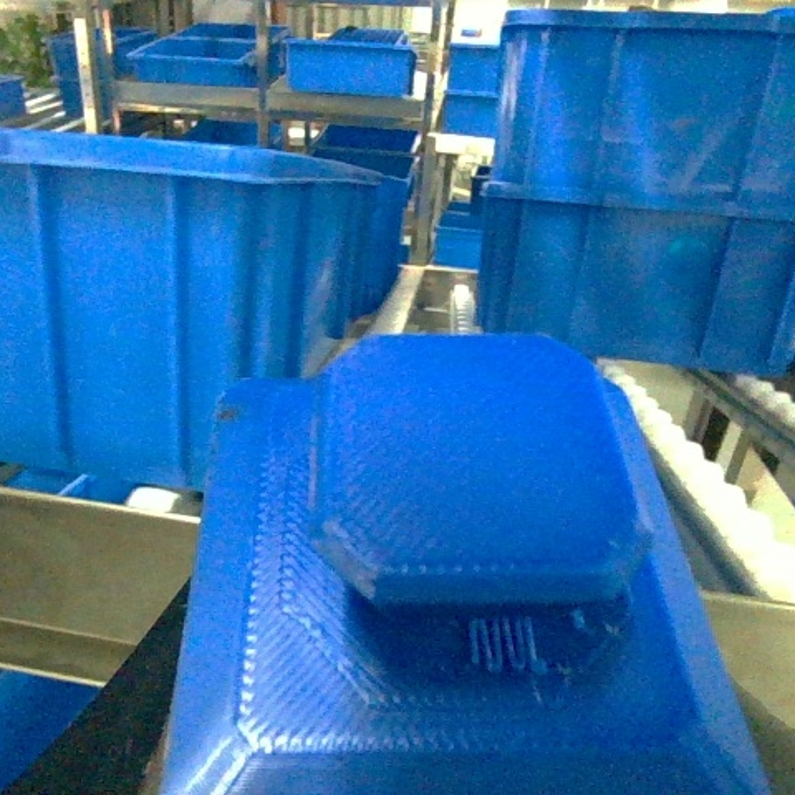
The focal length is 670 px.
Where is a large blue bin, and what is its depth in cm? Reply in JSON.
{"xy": [43, 298], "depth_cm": 31.4}
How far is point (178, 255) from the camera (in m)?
0.302
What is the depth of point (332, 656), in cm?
6.2
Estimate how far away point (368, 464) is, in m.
0.064
